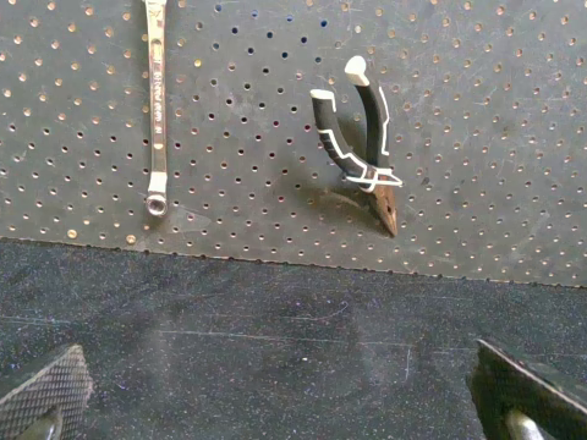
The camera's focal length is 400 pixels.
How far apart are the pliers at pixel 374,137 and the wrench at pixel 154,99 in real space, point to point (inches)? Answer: About 6.8 inches.
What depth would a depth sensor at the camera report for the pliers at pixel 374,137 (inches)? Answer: About 12.3 inches.
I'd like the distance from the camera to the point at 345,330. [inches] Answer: About 12.5 inches.
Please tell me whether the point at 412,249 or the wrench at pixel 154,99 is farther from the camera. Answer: The point at 412,249.
